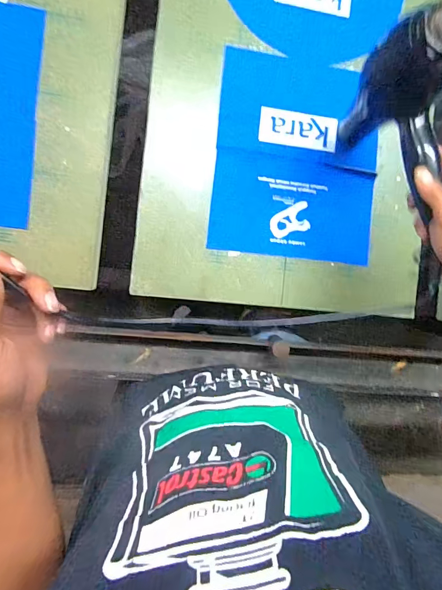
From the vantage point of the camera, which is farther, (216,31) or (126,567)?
(216,31)

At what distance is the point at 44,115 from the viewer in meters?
0.501

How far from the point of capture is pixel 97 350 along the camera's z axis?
52.5 cm

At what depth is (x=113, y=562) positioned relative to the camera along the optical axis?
9.27 inches

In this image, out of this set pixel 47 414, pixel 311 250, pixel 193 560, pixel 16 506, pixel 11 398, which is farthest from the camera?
pixel 311 250

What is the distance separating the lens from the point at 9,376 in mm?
272

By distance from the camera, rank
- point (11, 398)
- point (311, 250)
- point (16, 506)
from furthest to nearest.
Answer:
point (311, 250) > point (16, 506) > point (11, 398)

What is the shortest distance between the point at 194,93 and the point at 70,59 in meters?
0.173

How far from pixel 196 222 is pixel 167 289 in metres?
0.106

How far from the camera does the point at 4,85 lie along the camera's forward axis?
0.504 metres

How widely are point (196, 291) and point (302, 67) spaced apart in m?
0.378

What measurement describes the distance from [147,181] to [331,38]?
359mm

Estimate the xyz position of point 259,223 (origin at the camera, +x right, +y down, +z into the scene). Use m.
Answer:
(0.060, -0.109, 0.532)

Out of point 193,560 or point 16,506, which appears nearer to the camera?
point 193,560

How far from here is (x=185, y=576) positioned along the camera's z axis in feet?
0.687

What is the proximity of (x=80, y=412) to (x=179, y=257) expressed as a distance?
246mm

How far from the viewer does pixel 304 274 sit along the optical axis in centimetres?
54.9

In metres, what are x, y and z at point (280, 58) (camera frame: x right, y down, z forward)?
(0.092, -0.361, 0.515)

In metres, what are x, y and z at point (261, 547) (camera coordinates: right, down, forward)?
(0.025, 0.144, 0.219)

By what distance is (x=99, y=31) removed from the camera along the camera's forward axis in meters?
0.482

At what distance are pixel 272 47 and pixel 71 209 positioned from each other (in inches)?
15.08

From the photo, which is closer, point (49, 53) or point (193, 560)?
point (193, 560)

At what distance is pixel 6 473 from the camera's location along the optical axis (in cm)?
30.3
